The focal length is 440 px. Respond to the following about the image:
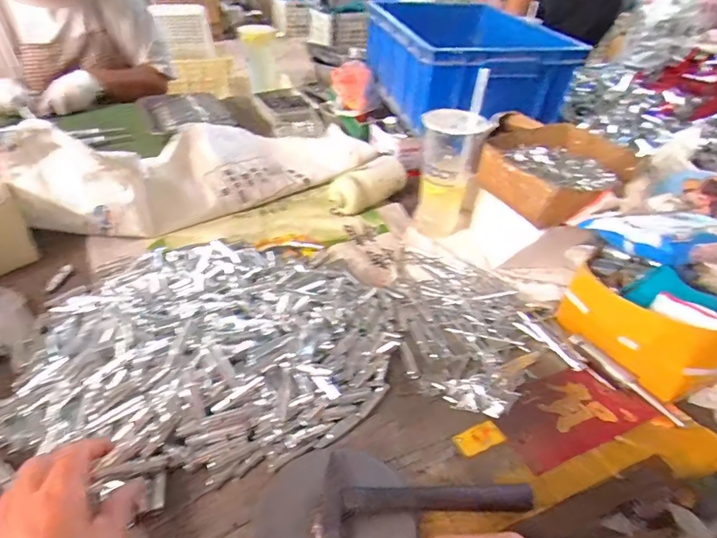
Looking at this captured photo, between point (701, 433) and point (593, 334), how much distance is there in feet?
0.43

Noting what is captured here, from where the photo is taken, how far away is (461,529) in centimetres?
34.3

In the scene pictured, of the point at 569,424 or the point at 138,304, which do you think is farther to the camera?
the point at 138,304

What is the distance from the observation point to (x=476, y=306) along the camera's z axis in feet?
1.81

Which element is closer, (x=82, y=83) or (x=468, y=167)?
(x=468, y=167)

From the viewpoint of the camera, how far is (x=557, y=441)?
0.41 meters

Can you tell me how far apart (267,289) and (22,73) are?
1.20m

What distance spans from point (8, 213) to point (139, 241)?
0.17m

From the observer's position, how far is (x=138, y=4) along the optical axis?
1242 millimetres

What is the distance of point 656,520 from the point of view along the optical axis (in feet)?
2.19

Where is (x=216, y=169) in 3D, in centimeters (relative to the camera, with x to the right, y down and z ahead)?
(-23.7, -16.4, 73.2)

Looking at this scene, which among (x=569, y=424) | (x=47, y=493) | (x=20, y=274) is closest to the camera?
(x=47, y=493)

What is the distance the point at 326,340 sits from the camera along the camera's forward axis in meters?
0.45

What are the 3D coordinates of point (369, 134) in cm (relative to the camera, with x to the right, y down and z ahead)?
(2.2, -28.2, 93.2)

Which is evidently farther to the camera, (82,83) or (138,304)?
(82,83)

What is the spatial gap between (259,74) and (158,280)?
2.808 ft

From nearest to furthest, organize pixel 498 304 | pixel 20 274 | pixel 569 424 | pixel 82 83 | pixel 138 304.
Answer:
pixel 569 424, pixel 138 304, pixel 498 304, pixel 20 274, pixel 82 83

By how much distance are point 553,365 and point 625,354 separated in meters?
0.07

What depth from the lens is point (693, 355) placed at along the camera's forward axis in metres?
0.42

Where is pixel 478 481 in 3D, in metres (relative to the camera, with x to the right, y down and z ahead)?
(0.108, 0.193, 0.386)

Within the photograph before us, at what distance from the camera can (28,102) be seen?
1.07m

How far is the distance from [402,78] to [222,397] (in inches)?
27.20

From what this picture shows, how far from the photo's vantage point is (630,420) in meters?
0.43
